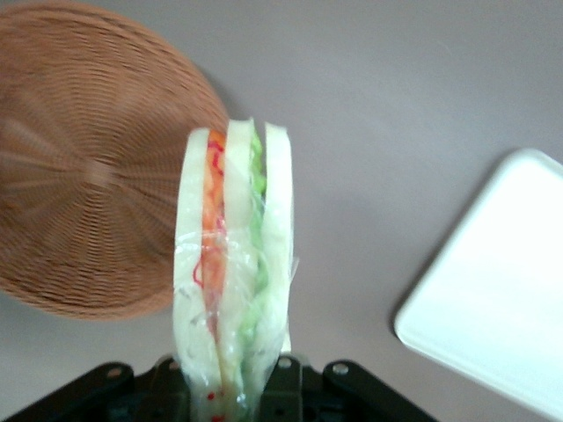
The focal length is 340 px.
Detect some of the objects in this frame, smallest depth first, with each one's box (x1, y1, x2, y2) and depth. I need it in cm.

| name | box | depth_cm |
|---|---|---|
| brown wicker basket | [0, 2, 227, 320] | 34.8 |
| white tray | [395, 149, 563, 420] | 42.2 |

